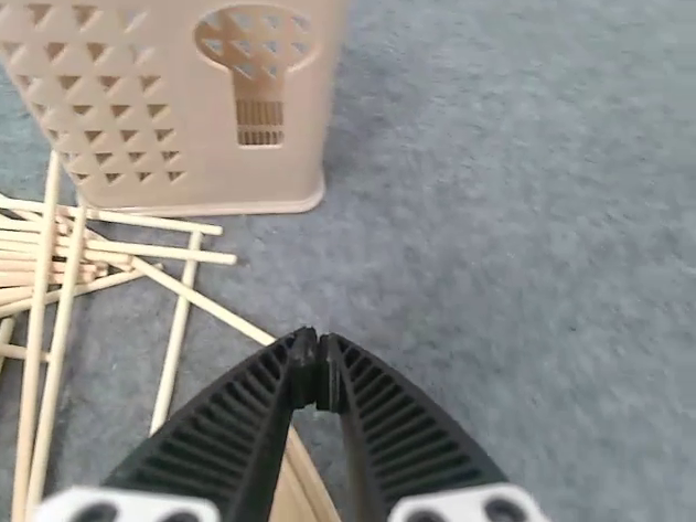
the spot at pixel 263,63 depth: 29.5 centimetres.
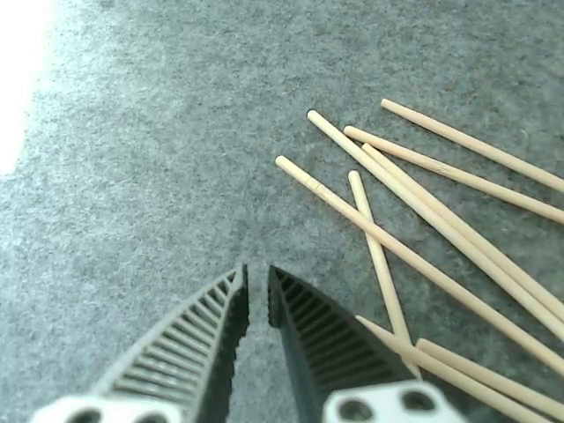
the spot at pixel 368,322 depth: 16.9 centimetres.
